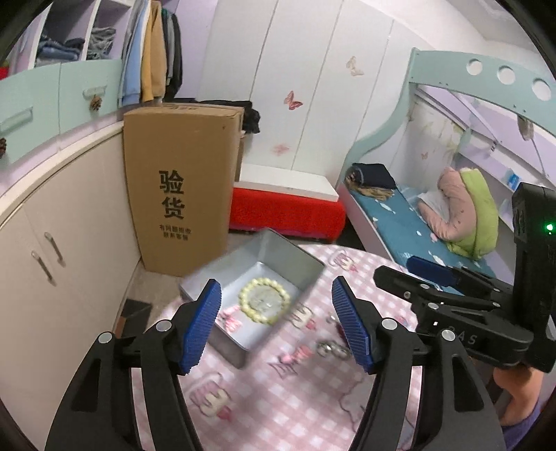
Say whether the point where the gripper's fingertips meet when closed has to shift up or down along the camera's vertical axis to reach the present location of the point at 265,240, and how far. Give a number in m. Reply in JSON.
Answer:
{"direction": "up", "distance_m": 0.022}

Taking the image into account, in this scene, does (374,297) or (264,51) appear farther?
(264,51)

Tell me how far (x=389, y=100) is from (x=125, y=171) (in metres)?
1.688

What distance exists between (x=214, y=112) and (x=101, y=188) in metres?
0.483

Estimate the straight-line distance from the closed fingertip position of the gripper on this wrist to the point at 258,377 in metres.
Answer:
0.135

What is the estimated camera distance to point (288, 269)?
294 mm

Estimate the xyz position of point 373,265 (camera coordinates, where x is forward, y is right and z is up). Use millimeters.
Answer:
(372, 186, -65)

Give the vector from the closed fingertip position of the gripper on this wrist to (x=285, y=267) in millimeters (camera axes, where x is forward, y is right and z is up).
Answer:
(165, 16, -16)

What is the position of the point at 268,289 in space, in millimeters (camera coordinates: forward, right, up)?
(281, -8, -78)

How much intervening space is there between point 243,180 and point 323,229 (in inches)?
24.30

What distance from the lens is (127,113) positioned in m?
0.561

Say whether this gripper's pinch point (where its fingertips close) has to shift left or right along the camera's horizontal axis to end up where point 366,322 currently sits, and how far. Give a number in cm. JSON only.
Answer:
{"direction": "right", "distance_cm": 3.8}

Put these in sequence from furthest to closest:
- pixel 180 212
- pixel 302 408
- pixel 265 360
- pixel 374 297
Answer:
1. pixel 180 212
2. pixel 374 297
3. pixel 265 360
4. pixel 302 408

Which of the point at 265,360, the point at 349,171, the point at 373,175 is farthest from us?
the point at 349,171

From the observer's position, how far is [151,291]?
950 mm

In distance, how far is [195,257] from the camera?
997 mm

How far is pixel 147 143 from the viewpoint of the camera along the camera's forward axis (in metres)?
0.633

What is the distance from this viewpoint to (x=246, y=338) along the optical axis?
0.222 metres

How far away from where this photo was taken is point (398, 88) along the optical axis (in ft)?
3.684

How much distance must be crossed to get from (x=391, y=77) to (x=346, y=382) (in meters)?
1.732

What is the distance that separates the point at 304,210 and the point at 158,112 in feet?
3.235

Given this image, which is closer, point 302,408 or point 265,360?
point 302,408

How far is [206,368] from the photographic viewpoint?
0.184 m

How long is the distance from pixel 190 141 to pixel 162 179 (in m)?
0.198

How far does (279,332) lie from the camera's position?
0.239m

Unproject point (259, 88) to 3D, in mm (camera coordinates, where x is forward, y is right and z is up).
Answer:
(1145, -95, 901)

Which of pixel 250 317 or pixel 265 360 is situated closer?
pixel 265 360
